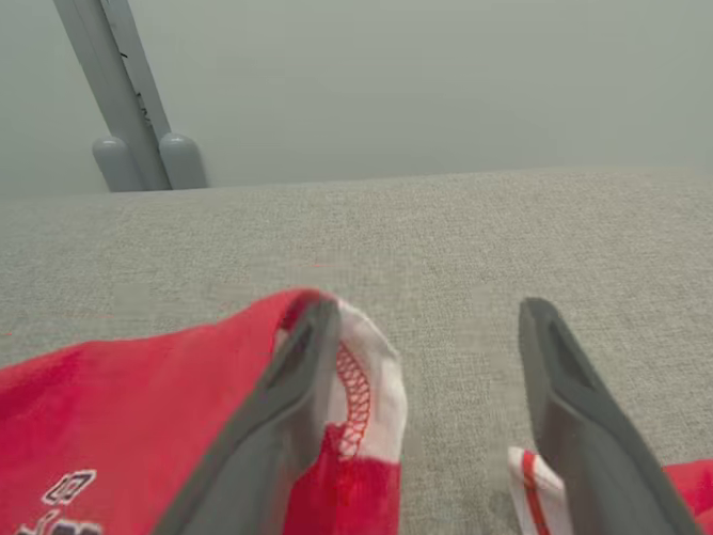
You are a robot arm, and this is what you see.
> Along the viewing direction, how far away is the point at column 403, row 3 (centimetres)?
Estimated at 50.8 cm.
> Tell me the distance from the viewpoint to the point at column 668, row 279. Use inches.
Around 8.9 in.
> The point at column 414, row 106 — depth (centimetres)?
Approximately 58.1 cm.
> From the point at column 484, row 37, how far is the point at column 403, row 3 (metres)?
0.089 m
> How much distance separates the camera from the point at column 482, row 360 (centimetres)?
Approximately 19.6 cm.
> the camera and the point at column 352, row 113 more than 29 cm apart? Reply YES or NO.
YES
